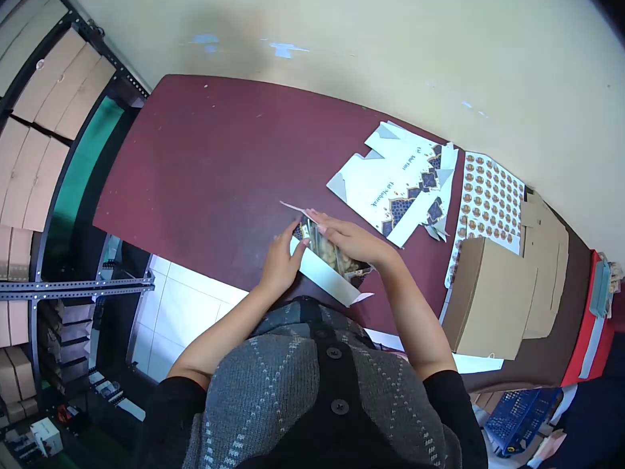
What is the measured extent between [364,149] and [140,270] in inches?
53.30

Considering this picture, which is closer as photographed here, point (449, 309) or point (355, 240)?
point (355, 240)

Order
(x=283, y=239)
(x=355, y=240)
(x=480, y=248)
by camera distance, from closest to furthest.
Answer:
(x=355, y=240)
(x=283, y=239)
(x=480, y=248)

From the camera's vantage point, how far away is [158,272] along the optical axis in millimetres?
1352

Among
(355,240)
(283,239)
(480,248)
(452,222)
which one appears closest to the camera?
(355,240)

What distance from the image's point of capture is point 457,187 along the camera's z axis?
0.685m

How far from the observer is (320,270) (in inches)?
19.03

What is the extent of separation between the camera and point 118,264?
1.202m

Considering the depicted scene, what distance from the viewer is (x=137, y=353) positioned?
128.8 cm

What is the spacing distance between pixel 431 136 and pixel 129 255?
5.431 ft

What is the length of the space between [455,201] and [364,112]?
40.2 centimetres

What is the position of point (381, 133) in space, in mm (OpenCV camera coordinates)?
(216, -311, 691)

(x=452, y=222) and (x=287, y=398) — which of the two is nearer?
(x=287, y=398)

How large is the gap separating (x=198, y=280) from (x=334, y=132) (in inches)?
44.81

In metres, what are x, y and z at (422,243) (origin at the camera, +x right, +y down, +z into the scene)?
(0.312, 0.024, 0.643)

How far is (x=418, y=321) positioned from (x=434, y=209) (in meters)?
0.422

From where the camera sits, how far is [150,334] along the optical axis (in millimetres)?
1271

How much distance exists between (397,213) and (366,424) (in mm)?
559

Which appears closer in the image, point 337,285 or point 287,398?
point 287,398

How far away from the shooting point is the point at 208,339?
1.220ft

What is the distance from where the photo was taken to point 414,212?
25.85 inches

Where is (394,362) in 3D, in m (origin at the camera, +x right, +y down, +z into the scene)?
(0.110, 0.168, 0.280)

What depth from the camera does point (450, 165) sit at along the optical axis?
68.3 cm
